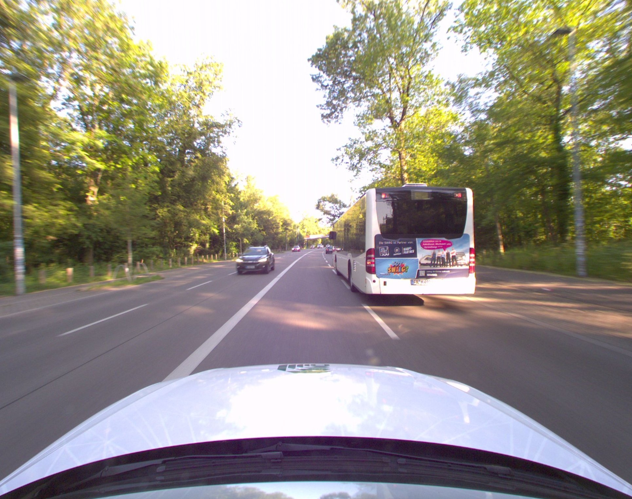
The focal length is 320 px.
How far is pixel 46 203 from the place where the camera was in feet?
61.7

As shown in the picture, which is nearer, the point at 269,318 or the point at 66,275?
the point at 269,318

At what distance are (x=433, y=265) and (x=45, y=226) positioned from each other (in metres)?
21.5

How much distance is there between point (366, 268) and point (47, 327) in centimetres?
716

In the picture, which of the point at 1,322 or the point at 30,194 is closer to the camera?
the point at 1,322

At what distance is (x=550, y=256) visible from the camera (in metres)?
13.3

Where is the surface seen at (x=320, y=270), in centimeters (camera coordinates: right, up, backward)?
(29, -130, -2073)

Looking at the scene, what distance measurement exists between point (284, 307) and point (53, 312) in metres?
6.16

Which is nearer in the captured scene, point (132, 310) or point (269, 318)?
point (269, 318)

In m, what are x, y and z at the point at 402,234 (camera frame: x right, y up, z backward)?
(1.79, 0.31, -6.73)

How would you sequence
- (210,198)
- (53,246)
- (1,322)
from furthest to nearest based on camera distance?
(210,198), (53,246), (1,322)

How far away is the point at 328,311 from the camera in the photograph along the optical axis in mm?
7587

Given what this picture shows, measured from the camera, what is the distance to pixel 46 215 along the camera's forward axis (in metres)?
18.7

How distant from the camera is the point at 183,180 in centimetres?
3196

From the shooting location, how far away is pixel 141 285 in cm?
1418

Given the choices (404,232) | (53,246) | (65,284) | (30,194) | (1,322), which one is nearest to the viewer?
(404,232)

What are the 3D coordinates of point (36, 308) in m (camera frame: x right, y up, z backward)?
(-8.30, -1.73, -9.04)

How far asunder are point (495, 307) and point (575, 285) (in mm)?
4329

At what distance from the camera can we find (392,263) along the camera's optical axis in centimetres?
674

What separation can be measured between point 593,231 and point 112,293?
40.6 m

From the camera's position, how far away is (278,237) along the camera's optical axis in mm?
69453

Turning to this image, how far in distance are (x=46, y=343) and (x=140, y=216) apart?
11.1 metres

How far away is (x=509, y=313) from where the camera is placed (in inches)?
289
